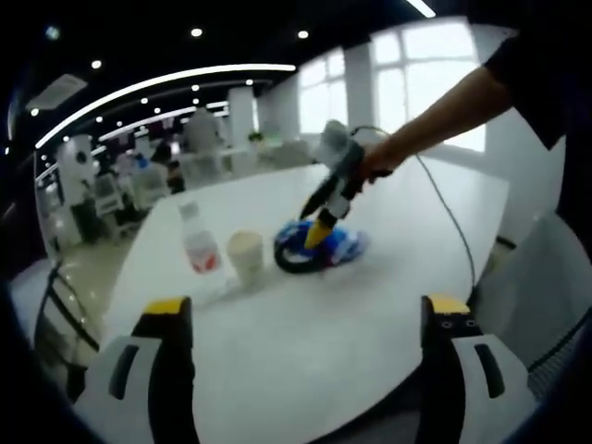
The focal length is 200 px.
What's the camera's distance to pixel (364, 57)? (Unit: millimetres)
Around 2285 mm

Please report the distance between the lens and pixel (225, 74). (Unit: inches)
Around 154 in

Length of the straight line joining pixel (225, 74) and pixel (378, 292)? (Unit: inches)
Around 228 in

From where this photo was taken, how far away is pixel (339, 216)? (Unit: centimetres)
Around 31 cm

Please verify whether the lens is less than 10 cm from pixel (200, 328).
Nope

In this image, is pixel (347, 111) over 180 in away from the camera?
Nope

